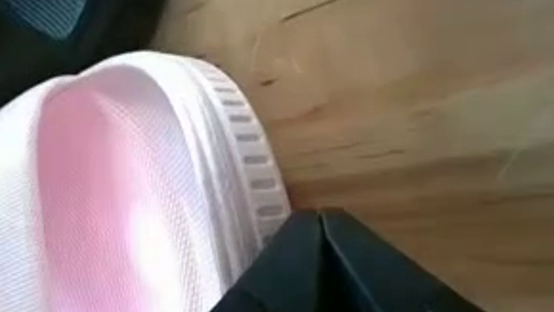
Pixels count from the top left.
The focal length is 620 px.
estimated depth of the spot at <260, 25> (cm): 15.6
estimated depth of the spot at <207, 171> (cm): 13.1
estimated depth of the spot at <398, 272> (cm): 8.1
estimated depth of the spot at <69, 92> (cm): 14.5
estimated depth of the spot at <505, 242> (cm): 11.6
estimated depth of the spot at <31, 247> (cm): 13.1
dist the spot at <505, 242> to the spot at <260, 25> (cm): 7.8
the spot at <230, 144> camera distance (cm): 13.4
